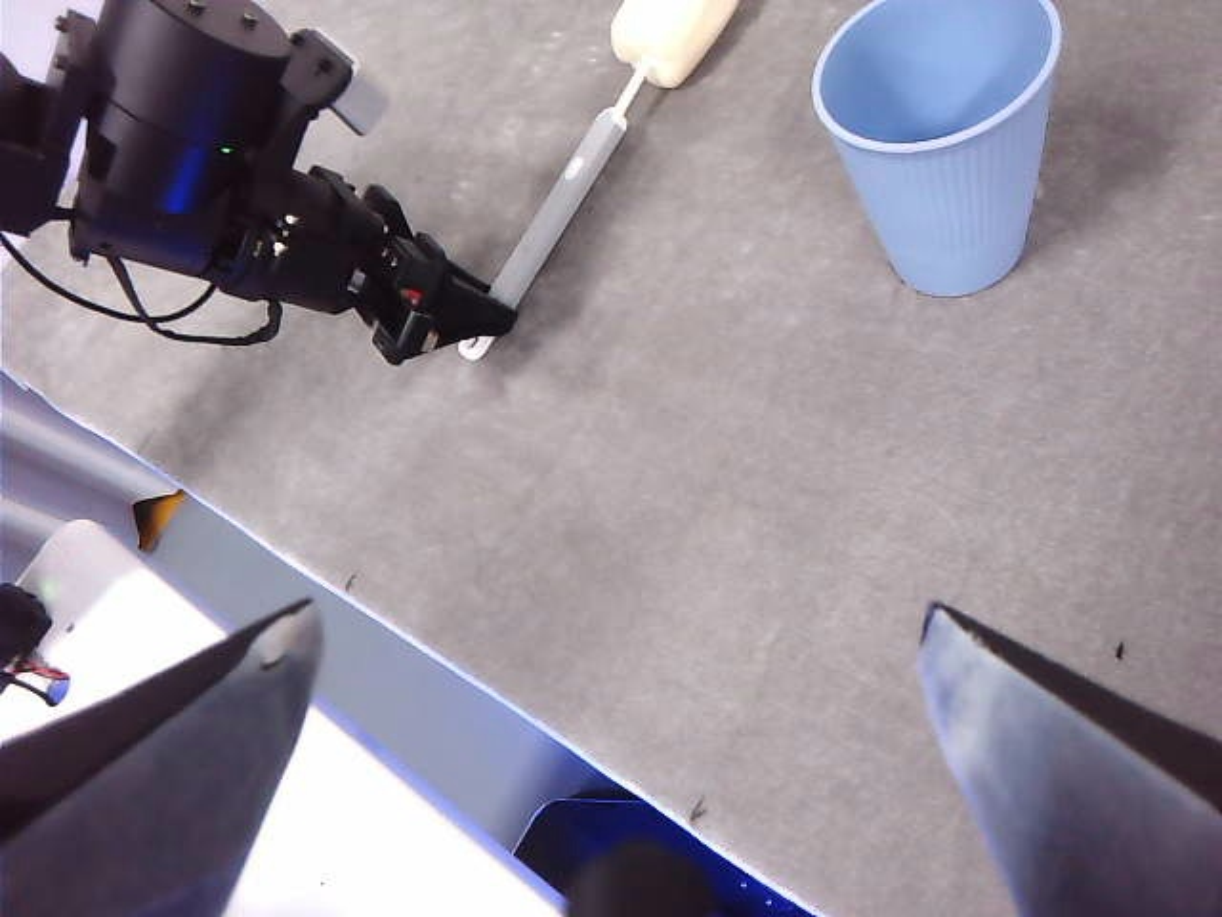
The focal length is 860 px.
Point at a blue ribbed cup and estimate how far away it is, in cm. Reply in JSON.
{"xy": [930, 86], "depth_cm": 34.9}
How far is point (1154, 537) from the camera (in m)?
0.311
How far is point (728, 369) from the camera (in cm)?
41.4
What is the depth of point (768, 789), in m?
0.329
